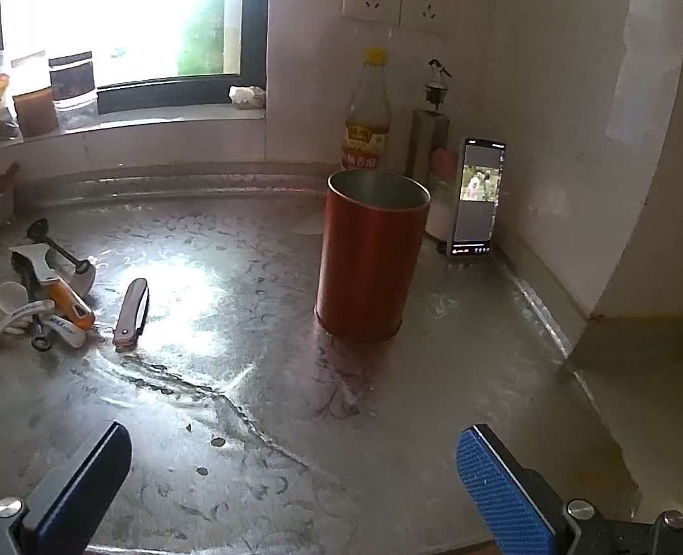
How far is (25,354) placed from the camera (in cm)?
28.4

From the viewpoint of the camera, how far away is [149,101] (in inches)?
22.77

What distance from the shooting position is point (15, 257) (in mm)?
356

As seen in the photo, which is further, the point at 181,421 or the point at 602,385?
the point at 602,385

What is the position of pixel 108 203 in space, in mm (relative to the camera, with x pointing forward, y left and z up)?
(539, 365, 125)

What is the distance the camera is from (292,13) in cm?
46.0

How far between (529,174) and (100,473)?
1.761 feet

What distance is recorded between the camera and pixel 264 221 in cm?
53.2

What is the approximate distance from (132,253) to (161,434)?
269 millimetres

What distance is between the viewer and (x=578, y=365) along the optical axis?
376 mm

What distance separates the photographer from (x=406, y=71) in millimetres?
531

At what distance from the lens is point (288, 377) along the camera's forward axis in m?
0.320

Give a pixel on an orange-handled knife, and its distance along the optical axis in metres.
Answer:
(70, 300), 0.321 metres

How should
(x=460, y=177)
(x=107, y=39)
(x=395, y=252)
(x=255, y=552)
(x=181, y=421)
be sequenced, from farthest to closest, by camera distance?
(x=107, y=39) → (x=460, y=177) → (x=395, y=252) → (x=181, y=421) → (x=255, y=552)

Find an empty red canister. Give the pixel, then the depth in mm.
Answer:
(370, 262), 321 mm

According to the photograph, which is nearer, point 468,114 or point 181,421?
point 181,421

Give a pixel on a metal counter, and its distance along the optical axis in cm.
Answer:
(220, 402), 28.7 cm

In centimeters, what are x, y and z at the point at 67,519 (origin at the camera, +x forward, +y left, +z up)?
(5.8, 5.8, -5.3)

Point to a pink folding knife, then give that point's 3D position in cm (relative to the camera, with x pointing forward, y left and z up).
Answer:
(131, 313), at (34.1, 20.2, -3.3)

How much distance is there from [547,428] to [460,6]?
567 mm

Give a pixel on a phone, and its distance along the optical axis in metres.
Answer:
(479,198), 0.486 metres

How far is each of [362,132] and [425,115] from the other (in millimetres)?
101

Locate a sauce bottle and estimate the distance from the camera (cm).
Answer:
(367, 115), 50.7 cm
